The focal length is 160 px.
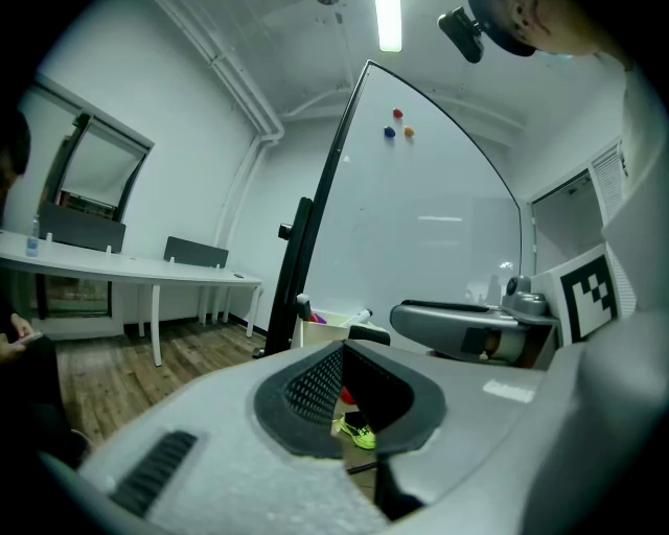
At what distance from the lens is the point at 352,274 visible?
0.866ft

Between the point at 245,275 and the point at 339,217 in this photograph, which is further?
the point at 245,275

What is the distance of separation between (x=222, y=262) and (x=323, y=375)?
7.530 feet

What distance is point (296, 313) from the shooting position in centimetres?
23.2

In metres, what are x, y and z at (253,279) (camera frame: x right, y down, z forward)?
(-1.038, 0.177, 1.793)

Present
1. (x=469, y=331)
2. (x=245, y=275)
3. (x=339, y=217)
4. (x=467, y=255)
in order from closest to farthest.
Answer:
(x=469, y=331) → (x=339, y=217) → (x=467, y=255) → (x=245, y=275)

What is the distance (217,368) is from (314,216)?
1664mm

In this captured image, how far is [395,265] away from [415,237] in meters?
0.079

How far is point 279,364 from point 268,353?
0.605 feet

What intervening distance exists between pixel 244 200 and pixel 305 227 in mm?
2311

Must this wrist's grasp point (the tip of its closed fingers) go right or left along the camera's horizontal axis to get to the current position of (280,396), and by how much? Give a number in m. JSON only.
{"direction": "left", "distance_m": 0.030}

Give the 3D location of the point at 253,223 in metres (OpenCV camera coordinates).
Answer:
(-1.151, -0.575, 1.956)

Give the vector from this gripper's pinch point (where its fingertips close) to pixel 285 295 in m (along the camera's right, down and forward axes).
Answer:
(-0.085, -0.009, 0.113)

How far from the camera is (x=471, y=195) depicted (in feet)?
1.286

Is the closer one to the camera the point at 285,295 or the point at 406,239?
the point at 285,295

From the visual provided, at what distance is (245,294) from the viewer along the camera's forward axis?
1983 mm

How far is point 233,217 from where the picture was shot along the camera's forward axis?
191.0 centimetres

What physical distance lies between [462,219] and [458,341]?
428mm

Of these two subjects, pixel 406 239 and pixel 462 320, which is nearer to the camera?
pixel 462 320

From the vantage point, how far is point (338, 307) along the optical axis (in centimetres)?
25.7

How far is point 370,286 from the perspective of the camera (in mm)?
274

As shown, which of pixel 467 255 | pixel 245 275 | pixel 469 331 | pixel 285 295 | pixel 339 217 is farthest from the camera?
pixel 245 275

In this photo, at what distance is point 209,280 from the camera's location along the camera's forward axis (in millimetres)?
1178

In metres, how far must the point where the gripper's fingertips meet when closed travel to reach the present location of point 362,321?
0.151

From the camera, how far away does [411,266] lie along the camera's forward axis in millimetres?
303

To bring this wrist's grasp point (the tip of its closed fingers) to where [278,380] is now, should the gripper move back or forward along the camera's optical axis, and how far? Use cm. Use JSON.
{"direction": "back", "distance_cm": 5.2}

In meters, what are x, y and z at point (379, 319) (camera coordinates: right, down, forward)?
(0.078, 0.101, 0.280)
